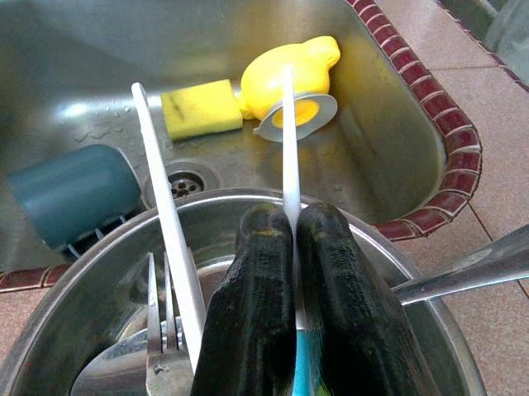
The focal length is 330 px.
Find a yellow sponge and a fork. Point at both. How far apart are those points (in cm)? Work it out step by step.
Yellow sponge: pixel (202, 109), depth ≈ 41.4 cm
Fork: pixel (169, 373), depth ≈ 11.6 cm
Gap in the image plane ≈ 17.6 cm
Depth gap = 41.4 - 11.6 = 29.8 cm
Total distance = sqrt(gap in the image plane^2 + depth gap^2) = sqrt(17.6^2 + 29.8^2) = 34.6 cm
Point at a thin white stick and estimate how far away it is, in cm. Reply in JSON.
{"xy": [177, 242], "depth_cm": 12.2}
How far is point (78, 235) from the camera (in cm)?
30.5
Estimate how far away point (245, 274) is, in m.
0.067
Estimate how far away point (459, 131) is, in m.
0.222
